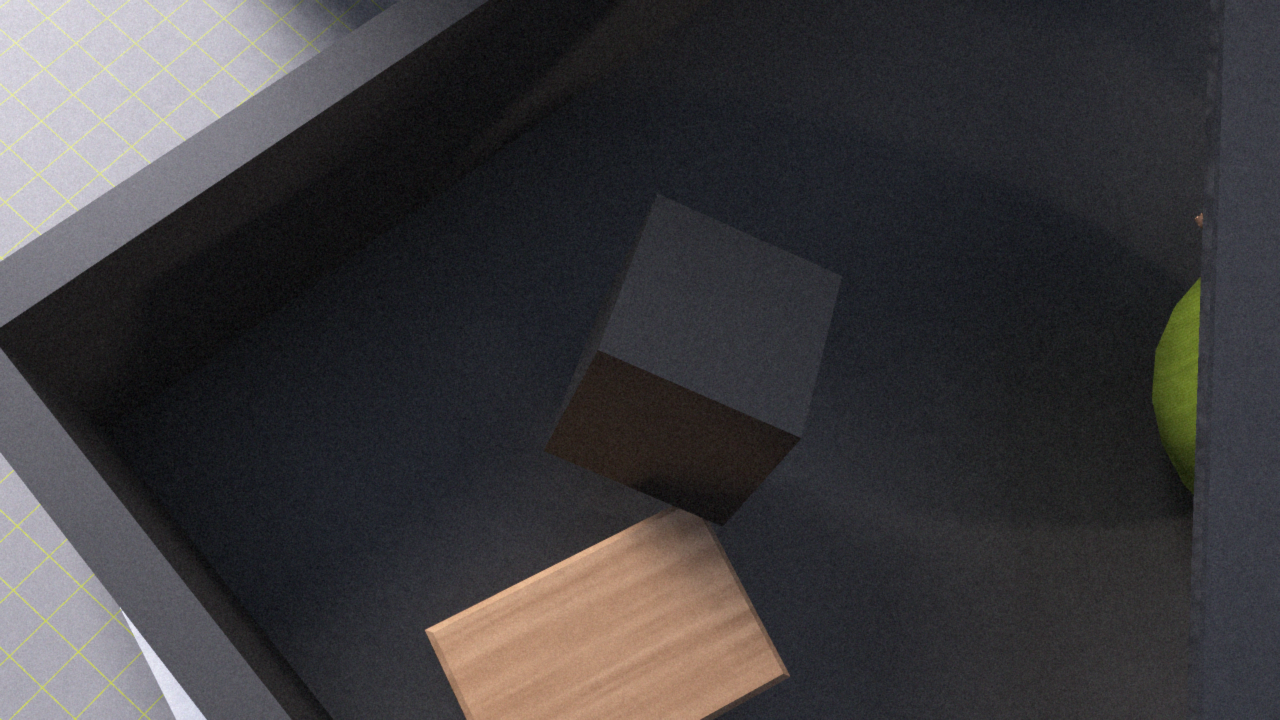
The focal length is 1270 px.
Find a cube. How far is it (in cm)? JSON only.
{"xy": [697, 364], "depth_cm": 22.0}
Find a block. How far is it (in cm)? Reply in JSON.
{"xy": [615, 634], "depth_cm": 24.1}
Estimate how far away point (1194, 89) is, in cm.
34.1
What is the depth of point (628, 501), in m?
0.290
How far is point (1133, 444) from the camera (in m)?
0.310
